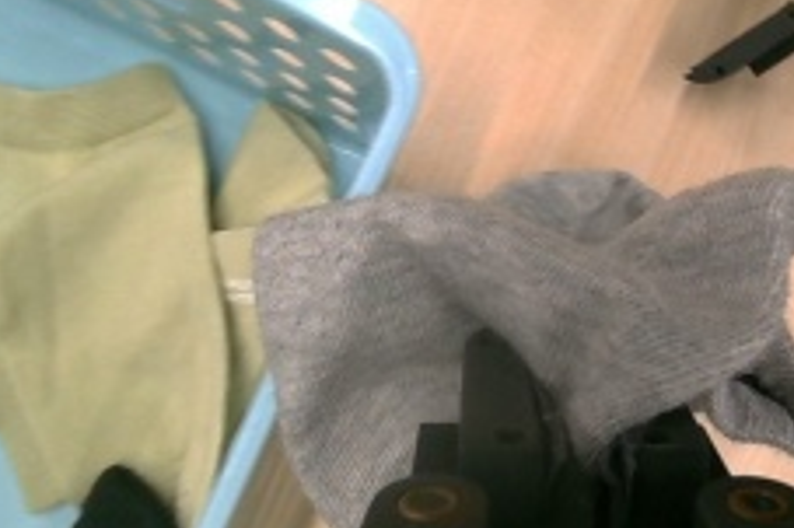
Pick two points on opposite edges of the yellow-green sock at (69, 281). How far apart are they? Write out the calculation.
Physical size ≈ 12.9 cm
Edge pixels: (58, 502), (80, 86)
Size in pixels = √((80 − 58)² + (502 − 86)²) = 417 px
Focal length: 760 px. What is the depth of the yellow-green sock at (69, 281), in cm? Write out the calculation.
Depth = focal length × physical size ÷ size in pixels = 760 × 12.9 ÷ 417 = 23.5 cm
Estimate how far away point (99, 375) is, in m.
0.233
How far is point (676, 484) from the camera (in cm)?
8.0
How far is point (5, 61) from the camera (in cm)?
23.6
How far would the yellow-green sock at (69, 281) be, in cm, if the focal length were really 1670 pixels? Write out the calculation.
Depth = focal length × physical size ÷ size in pixels = 1670 × 12.9 ÷ 417 = 51.7 cm
